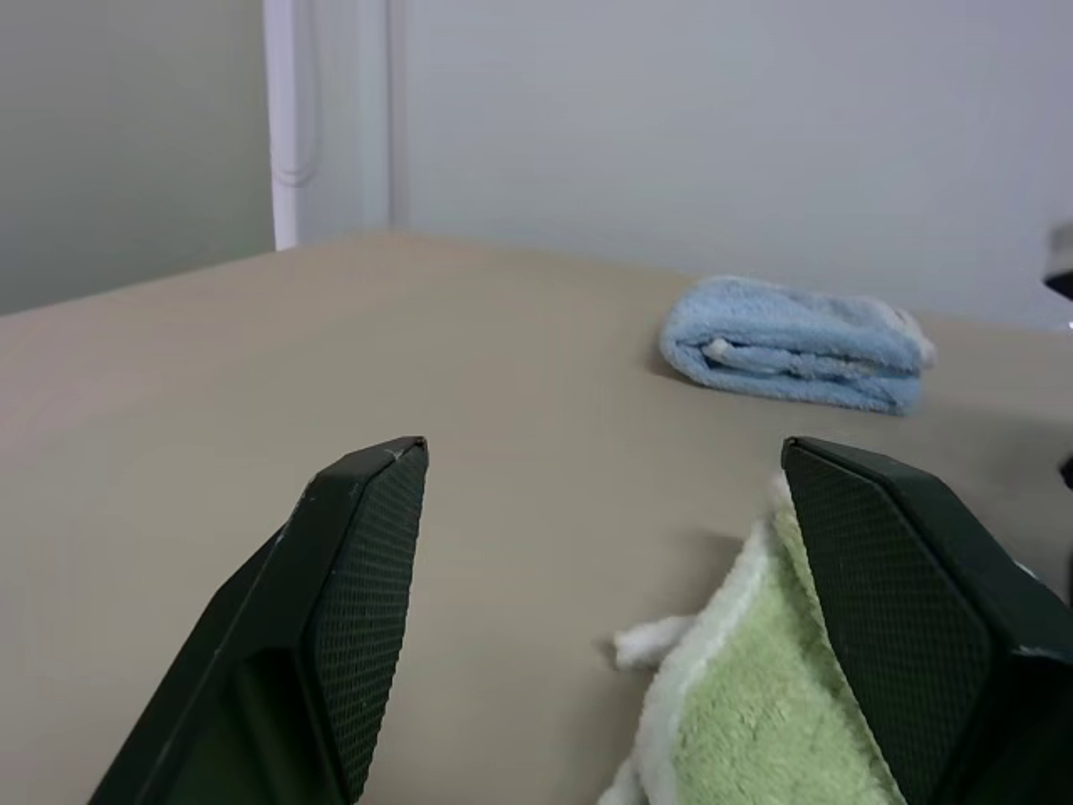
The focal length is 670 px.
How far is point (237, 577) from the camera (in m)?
0.069
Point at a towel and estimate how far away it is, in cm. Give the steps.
Position in the image: (746, 336)
Opposite edges: (666, 323), (931, 364)
Span in pixels = sqrt((931 - 666)^2 + (364 - 323)^2) = 268 px
Real span ≈ 16.5 cm
Distance from the camera = focal length * real span / span in pixels = 670 * 16.5 / 268 = 41.2 cm
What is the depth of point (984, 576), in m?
0.063
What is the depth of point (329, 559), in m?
0.066
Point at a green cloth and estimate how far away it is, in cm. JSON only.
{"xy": [773, 730], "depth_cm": 16.0}
